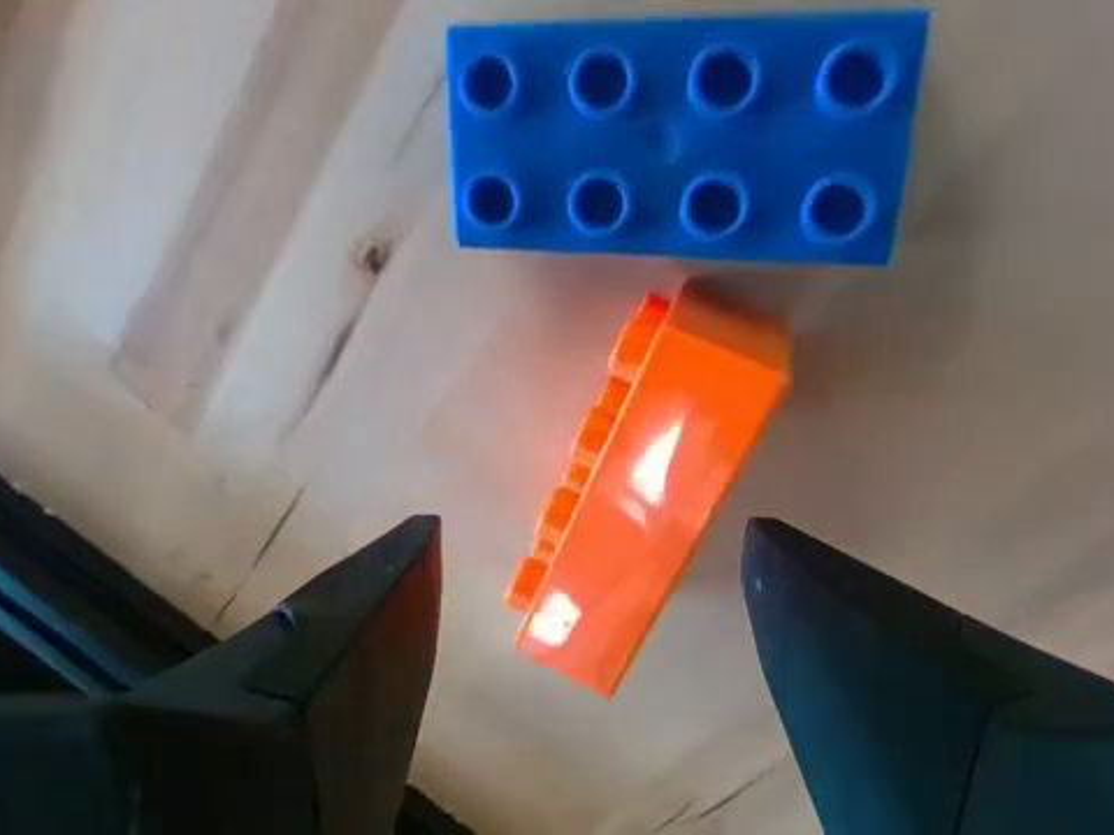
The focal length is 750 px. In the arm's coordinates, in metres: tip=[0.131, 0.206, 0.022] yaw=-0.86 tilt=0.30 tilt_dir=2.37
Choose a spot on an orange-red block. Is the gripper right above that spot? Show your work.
Orange-red block: pixel (648, 502)
Spot straight below the gripper: (627, 512)
Error right in the image ≈ 0.003 m
Error up in the image ≈ 0.002 m
Image right, in the arm's axes = (cos(yaw), sin(yaw)) = (cos(-0.86), sin(-0.86)) = (0.652, -0.758)
Image up, in the arm's axes = (-sin(yaw), cos(yaw)) = (0.758, 0.652)
Move = error right × image right + error up × image up = 0.003 × (0.652, -0.758) + 0.002 × (0.758, 0.652) = (0.003, -0.001) m
New position = tip + move = (0.131, 0.206) + (0.003, -0.001) = (0.134, 0.205) m
Length of the move = √(0.003² + (-0.001)²) = 0.003 m
Lined up (within 0.02 m)? 0.003 < 0.02, so yes
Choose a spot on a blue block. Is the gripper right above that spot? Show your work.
Blue block: pixel (688, 135)
Spot straight below the gripper: (627, 512)
Error right in the image ≈ 0.006 m
Error up in the image ≈ 0.057 m
Image right, in the arm's axes = (cos(yaw), sin(yaw)) = (cos(-0.86), sin(-0.86)) = (0.652, -0.758)
Image up, in the arm's axes = (-sin(yaw), cos(yaw)) = (0.758, 0.652)
Move = error right × image right + error up × image up = 0.006 × (0.652, -0.758) + 0.057 × (0.758, 0.652) = (0.047, 0.033) m
New position = tip + move = (0.131, 0.206) + (0.047, 0.033) = (0.178, 0.239) m
Length of the move = √(0.047² + 0.033²) = 0.057 m
Lined up (within 0.02 m)? 0.057 ≥ 0.02, so no
